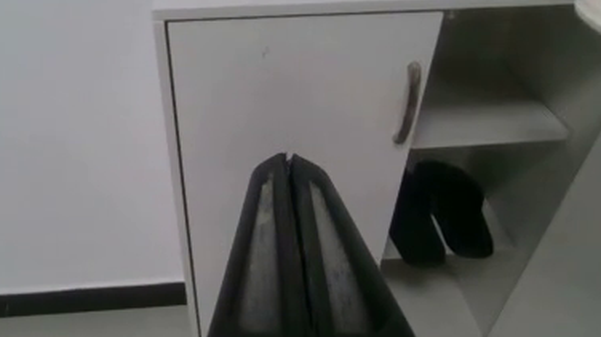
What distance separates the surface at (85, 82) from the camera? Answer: about 81.1 cm
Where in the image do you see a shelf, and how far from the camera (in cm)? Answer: (488, 123), 76.7 cm
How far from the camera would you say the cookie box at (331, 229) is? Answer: not in frame
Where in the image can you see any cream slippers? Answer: not in view
